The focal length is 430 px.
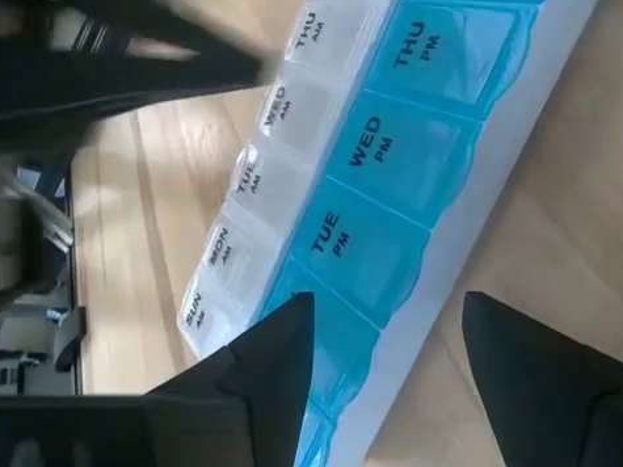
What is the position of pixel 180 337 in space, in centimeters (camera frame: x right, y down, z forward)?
(-7.0, 5.6, 23.6)

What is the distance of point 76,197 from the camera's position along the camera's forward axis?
43.7cm

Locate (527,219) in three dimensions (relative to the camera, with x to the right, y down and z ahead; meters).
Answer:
(0.058, -0.004, 0.110)

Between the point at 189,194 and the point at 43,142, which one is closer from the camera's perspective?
the point at 43,142

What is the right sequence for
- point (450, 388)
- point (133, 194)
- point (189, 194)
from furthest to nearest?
point (133, 194) → point (189, 194) → point (450, 388)

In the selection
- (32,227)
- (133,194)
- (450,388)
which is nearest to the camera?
(450,388)

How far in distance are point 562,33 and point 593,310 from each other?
0.238 feet

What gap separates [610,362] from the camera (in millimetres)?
63

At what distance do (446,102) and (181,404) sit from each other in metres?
0.10

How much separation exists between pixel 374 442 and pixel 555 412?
3.20 inches

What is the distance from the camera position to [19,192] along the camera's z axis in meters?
0.15

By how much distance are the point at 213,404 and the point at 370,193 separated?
0.08 meters

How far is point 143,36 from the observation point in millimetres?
120

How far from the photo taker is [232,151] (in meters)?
0.23

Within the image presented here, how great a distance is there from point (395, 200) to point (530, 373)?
5.6cm

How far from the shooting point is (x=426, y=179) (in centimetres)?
10.8

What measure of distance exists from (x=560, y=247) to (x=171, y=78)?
114 mm

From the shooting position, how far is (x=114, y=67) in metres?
0.12

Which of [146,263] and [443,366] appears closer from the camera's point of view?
[443,366]

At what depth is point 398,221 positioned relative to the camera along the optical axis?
111 millimetres

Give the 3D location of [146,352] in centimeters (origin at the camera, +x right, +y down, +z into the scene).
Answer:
(-9.8, 7.1, 26.2)

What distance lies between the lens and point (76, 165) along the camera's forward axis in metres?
0.46

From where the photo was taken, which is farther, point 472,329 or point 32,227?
point 32,227
